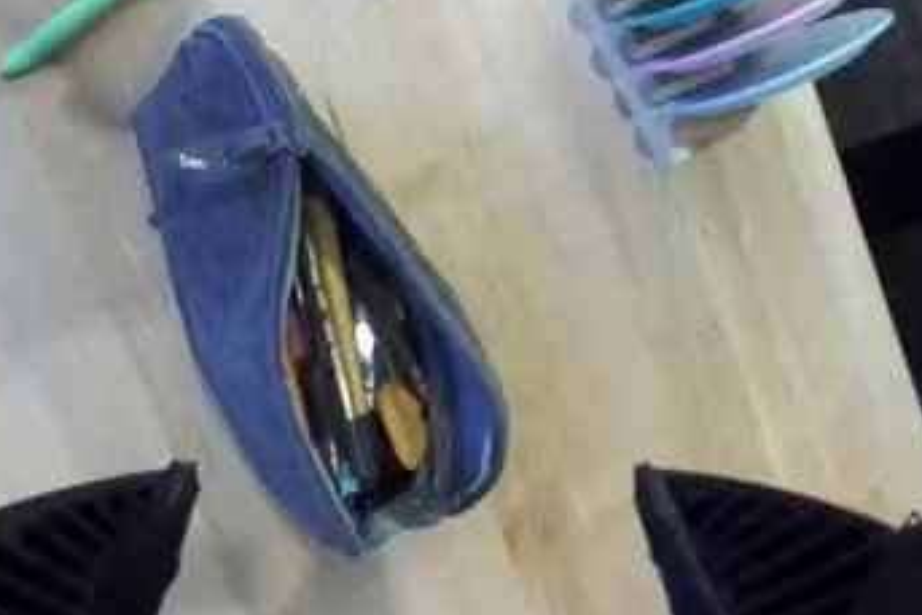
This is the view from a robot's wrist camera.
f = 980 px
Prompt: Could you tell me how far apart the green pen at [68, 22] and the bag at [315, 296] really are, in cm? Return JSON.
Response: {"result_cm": 15.5}

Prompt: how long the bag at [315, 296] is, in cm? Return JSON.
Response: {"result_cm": 23.1}

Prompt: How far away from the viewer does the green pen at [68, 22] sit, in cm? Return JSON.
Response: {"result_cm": 41.7}

